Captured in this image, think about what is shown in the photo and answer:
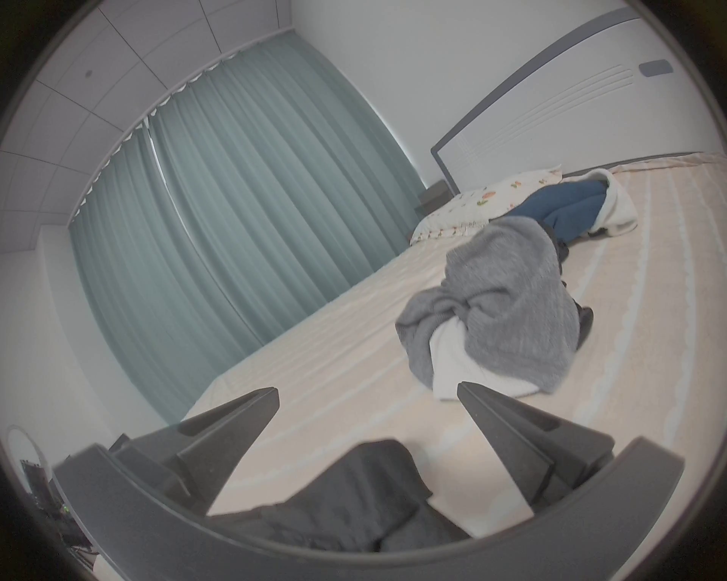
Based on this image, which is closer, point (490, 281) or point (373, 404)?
point (490, 281)

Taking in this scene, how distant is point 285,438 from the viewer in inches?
9.74

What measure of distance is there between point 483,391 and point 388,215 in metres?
1.459

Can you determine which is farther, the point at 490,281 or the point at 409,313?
the point at 409,313

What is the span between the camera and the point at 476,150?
2.482 feet

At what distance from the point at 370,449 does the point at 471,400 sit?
0.105 meters

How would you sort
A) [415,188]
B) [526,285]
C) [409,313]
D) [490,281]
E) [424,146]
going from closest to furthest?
[526,285], [490,281], [409,313], [424,146], [415,188]

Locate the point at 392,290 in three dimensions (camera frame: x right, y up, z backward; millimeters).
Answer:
(89, 1, -590)

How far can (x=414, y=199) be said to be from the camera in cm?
143.3

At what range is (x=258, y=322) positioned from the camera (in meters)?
1.302

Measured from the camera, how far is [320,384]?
13.55 inches

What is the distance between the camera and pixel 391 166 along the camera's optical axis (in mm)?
1338

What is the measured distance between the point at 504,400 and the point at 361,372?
271 millimetres

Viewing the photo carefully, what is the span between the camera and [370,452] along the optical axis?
128mm

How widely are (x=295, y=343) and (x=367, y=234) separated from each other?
930 millimetres

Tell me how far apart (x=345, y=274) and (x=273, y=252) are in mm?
525

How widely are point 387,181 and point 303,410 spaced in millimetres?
1509

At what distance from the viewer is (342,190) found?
1.278 metres

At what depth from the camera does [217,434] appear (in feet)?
0.151

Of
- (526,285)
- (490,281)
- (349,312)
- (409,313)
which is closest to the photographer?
(526,285)

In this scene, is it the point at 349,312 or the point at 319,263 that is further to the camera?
the point at 319,263

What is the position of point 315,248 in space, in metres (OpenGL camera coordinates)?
(-0.323, 0.292, -1.301)

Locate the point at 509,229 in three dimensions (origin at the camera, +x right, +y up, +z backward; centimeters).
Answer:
(17.0, 7.2, -19.0)
